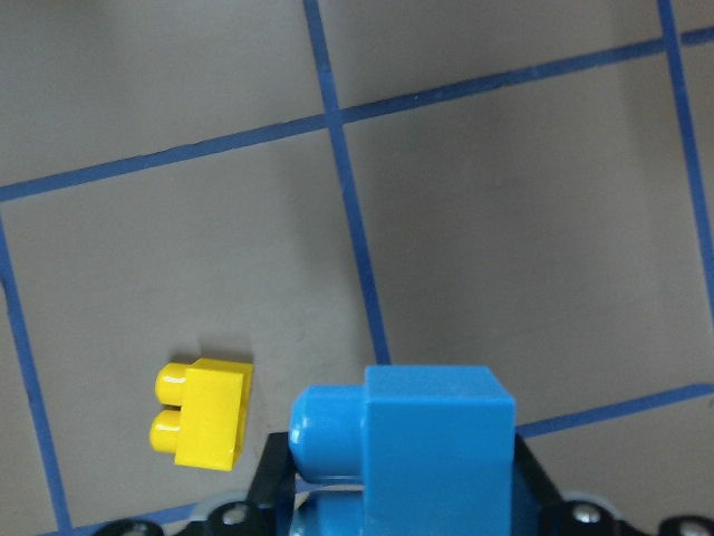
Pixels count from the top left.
Question: Checking: how far is the point at <423, 140> from my camera right now in centimeters? No need to be exact. Don't use digits.
Answer: Thirty-six centimetres.

Question: Checking: how far is the point at <215, 160> from my camera right now in centimeters? No need to be exact. Don't use digits.
Answer: Thirty-five centimetres.

Question: Checking: how far is the point at <225, 321> from my camera right now in centimeters? No need to be exact. Don't use digits.
Answer: Thirty-six centimetres.

Question: Checking: how far is the point at <264, 208> from my camera right now in centimeters? No need to be exact. Don't use digits.
Answer: Thirty-six centimetres.

Question: Checking: how far is the point at <67, 403> from my camera right now in centimeters? No need to be exact. Don't use digits.
Answer: Thirty-six centimetres.

Question: Checking: how far is the point at <562, 211> from my camera right now in centimeters? No need to be exact. Don't use digits.
Answer: Thirty-six centimetres.

Question: Tell me the distance from the viewpoint to the point at <350, 292>. Measure in centimeters. No need to be exact. Don't use digits.
Answer: Thirty-six centimetres.

